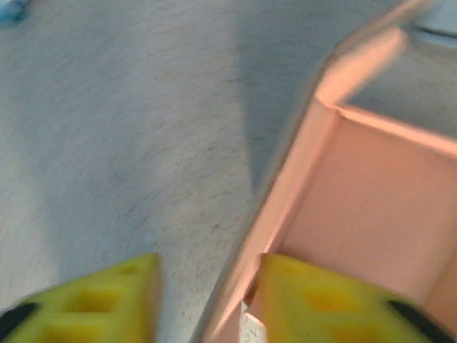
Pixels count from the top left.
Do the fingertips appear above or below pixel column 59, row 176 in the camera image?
In the camera image, the fingertips are below pixel column 59, row 176.
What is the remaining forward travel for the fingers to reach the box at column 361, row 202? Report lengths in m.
It's 0.12 m.
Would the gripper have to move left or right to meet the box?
Right.
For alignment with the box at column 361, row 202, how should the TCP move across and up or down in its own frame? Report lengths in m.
The gripper should go 0.11 m to the right and 0.06 m down.
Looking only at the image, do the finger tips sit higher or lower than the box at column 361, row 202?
The finger tips are lower in the image.
